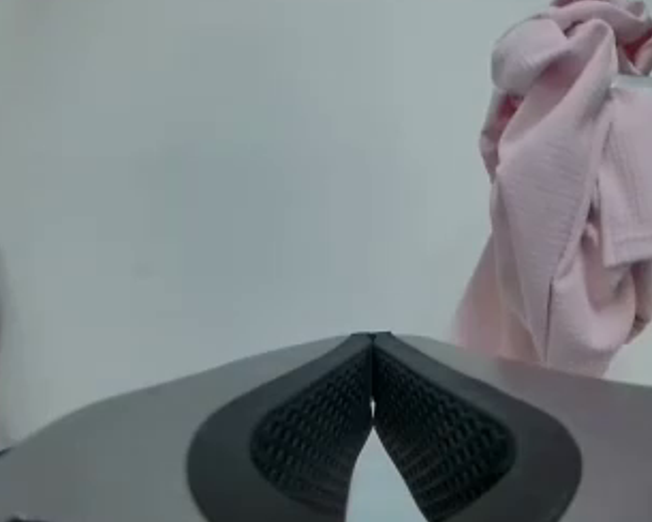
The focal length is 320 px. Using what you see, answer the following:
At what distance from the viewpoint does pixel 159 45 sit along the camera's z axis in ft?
2.617

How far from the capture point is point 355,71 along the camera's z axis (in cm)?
69.4

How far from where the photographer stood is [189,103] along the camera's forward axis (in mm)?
780

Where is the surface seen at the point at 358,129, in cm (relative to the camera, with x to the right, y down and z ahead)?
(7.1, -30.4, 70.0)

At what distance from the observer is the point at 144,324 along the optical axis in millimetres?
824

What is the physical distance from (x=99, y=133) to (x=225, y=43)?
477 mm

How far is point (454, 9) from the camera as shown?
0.636 m

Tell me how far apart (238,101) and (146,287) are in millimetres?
538

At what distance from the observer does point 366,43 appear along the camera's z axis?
68.5 centimetres

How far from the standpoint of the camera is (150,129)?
0.805 metres

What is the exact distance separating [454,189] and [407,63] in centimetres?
34.2

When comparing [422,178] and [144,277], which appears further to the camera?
[144,277]

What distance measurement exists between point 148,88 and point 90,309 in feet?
2.145

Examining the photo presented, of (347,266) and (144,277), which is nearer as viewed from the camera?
(347,266)

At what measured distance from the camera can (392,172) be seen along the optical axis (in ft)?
2.268

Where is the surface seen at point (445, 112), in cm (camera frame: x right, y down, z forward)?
(28.0, -34.2, 66.0)

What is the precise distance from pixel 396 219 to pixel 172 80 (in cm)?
74.0

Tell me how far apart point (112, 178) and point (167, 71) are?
34.8 cm

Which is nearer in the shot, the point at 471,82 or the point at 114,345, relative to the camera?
the point at 471,82

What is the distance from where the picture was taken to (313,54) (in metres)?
0.712

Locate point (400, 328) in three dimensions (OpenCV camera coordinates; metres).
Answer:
(0.159, 0.150, 0.702)
